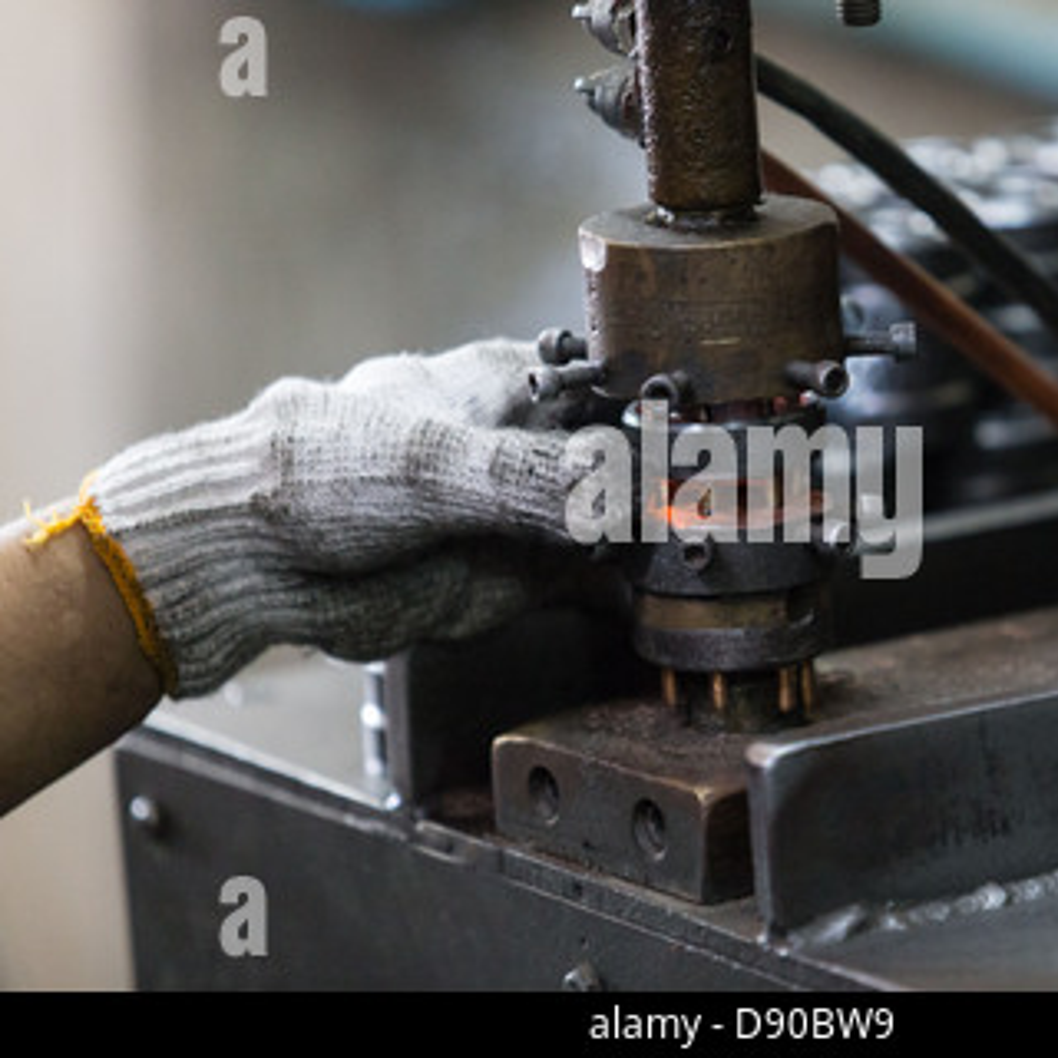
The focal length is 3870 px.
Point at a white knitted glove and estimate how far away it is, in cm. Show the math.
Pixel: (338, 514)
Opposite edges: (114, 573), (563, 454)
Apparent span = √((563 − 114)² + (573 − 454)²) = 465 px
Actual span ≈ 16.8 cm
Distance from the camera = focal length × actual span / apparent span = 3870 × 16.8 / 465 = 139.8 cm
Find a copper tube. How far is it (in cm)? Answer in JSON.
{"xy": [1029, 378], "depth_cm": 157.4}
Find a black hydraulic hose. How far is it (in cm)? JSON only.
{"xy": [1049, 309], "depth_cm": 154.9}
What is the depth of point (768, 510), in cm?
135.6
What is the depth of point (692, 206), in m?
1.339
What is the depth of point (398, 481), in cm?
137.6
